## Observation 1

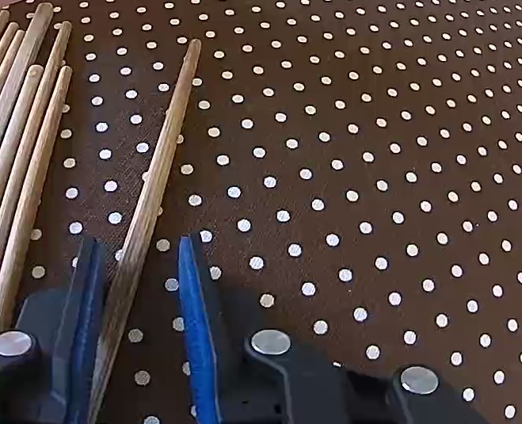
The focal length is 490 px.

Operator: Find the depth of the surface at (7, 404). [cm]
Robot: approx. 6.4 cm
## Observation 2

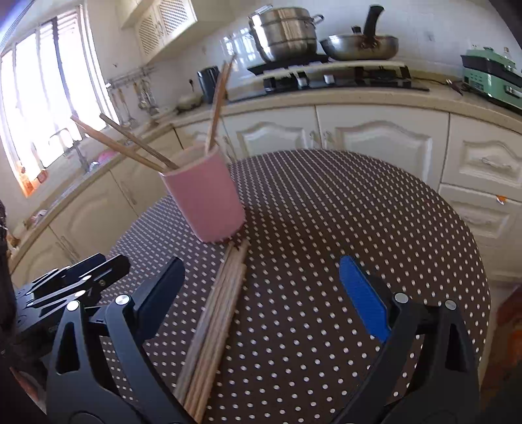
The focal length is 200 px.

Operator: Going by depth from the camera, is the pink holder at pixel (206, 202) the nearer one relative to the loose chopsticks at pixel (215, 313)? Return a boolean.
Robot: false
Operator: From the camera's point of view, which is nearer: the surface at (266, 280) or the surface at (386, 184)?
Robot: the surface at (266, 280)
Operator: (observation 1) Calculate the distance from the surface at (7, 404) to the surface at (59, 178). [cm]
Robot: approx. 9.1 cm
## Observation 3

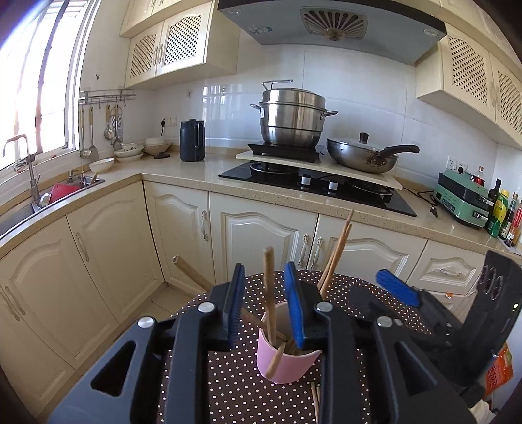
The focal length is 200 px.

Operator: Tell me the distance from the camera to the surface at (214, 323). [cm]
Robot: approx. 7.5 cm
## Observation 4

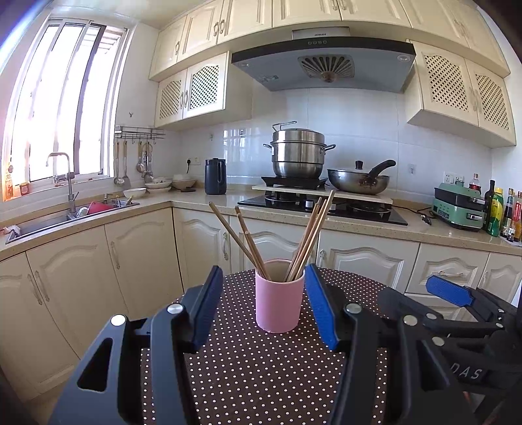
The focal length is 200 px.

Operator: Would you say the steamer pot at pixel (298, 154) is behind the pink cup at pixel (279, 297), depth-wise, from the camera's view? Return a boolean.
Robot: true
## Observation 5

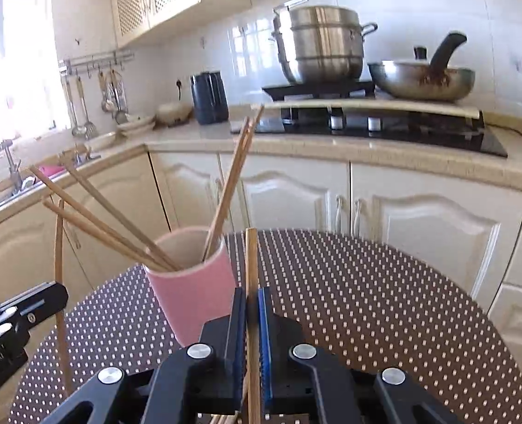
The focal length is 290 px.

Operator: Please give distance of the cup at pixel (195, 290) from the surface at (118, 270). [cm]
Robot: approx. 97.3 cm
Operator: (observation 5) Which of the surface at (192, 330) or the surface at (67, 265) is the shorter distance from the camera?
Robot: the surface at (192, 330)
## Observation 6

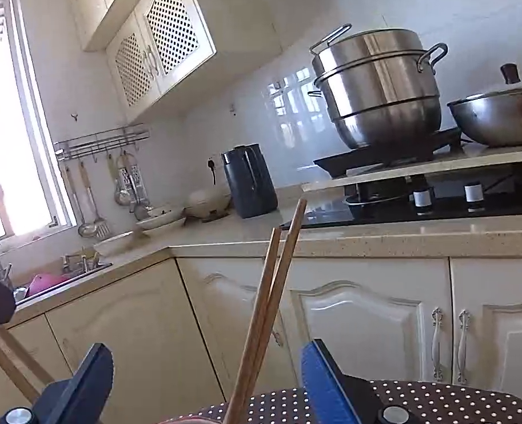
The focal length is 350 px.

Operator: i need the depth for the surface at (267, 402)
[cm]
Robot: approx. 34.3 cm
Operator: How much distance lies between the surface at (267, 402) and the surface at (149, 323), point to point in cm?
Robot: approx. 73.0 cm
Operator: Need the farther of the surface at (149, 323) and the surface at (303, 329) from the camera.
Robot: the surface at (149, 323)
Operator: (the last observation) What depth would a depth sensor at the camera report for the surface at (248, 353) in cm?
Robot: approx. 16.1 cm
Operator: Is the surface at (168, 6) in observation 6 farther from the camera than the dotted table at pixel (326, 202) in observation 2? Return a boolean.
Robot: true
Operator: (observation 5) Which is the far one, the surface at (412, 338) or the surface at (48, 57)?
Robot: the surface at (48, 57)
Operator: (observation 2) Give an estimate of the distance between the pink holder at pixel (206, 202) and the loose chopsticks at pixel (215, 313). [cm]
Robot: approx. 12.5 cm
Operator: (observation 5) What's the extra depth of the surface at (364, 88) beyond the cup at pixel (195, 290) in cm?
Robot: approx. 54.7 cm
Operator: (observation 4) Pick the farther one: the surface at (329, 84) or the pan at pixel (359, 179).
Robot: the surface at (329, 84)
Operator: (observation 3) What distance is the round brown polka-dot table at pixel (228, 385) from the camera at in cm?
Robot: approx. 20.8 cm
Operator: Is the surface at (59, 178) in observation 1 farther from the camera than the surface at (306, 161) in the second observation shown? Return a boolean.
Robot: false
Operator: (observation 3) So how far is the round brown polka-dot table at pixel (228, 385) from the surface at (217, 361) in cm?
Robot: approx. 4.5 cm
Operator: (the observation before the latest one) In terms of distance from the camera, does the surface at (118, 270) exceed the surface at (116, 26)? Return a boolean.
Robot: false
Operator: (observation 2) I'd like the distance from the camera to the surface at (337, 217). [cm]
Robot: approx. 23.8 cm
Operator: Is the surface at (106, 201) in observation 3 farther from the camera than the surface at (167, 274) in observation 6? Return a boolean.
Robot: false
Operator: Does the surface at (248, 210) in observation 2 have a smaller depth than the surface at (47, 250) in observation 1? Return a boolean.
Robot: false
